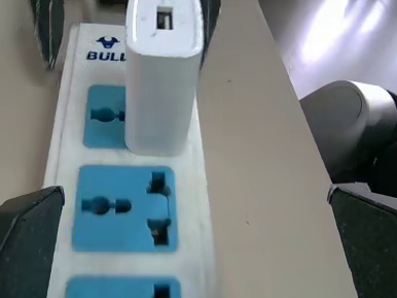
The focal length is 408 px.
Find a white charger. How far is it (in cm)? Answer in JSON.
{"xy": [163, 67], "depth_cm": 12.7}
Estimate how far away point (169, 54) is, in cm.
12.4
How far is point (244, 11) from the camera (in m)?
0.284
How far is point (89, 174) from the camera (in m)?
0.151
